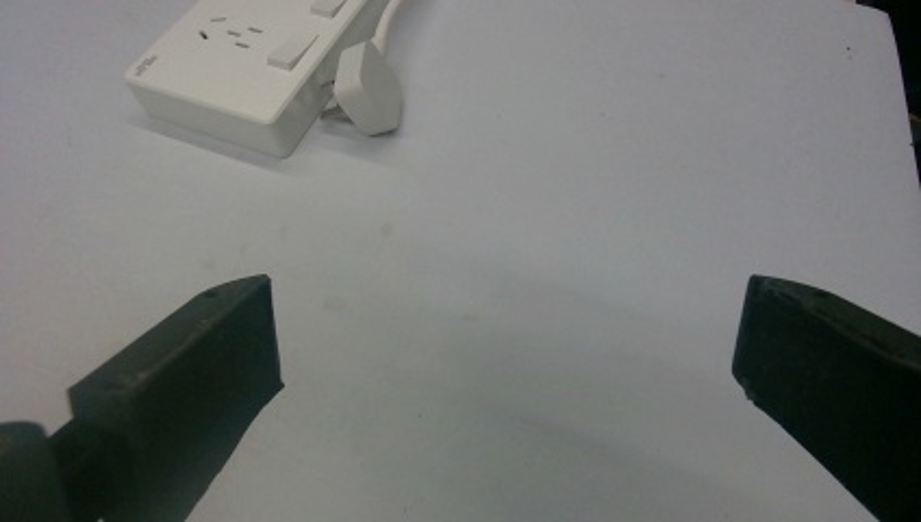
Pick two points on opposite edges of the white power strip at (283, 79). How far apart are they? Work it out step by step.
Real span ≈ 13.3 cm
Edges: (124, 79), (396, 79)
Apparent span = 396 - 124 = 272 px
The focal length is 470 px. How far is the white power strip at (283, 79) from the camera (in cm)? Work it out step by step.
Depth = focal length * real span / apparent span = 470 * 13.3 / 272 = 23.0 cm
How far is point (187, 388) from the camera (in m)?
0.066
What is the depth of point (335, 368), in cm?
19.0
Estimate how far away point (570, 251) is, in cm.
21.8
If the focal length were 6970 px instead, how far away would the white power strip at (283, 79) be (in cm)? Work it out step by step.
Depth = focal length * real span / apparent span = 6970 * 13.3 / 272 = 340.8 cm
